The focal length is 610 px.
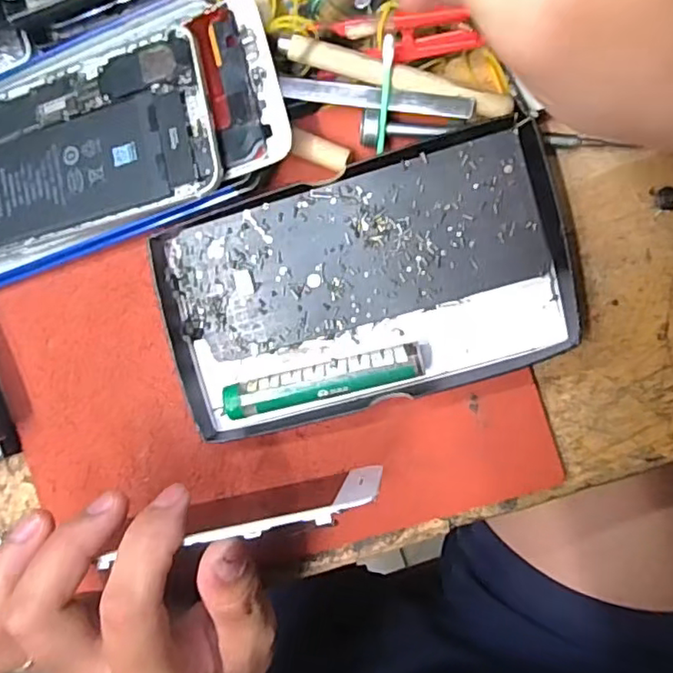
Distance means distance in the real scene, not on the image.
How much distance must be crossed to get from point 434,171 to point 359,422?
0.122 metres

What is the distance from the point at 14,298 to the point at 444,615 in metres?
0.370

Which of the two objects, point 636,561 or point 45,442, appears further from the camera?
point 636,561

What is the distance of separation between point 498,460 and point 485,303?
2.98 inches

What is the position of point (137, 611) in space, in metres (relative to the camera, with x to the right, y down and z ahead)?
(-0.069, 0.095, 0.212)

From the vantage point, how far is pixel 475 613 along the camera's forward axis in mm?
447

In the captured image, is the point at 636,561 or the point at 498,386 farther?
the point at 636,561

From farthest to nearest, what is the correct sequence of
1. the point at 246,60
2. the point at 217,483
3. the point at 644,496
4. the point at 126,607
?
the point at 644,496 → the point at 217,483 → the point at 246,60 → the point at 126,607

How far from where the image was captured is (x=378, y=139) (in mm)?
279

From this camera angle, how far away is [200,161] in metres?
0.270

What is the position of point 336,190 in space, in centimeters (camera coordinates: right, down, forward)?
(0.0, -6.6, 27.7)

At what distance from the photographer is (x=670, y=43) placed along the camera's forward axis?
120 mm

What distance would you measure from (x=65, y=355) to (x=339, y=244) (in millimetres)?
151

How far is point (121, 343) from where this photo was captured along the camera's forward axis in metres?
0.308

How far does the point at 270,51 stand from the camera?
0.877 ft

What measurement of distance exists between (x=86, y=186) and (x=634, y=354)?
0.269m

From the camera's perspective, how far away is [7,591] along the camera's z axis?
22.1cm

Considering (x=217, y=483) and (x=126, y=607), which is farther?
(x=217, y=483)

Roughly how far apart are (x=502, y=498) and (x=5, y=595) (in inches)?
8.40

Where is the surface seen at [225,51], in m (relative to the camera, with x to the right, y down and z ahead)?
(-0.049, -0.125, 0.269)

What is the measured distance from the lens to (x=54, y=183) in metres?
0.289

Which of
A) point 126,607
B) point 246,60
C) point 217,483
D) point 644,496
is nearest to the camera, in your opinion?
point 126,607

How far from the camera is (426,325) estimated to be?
0.945 ft
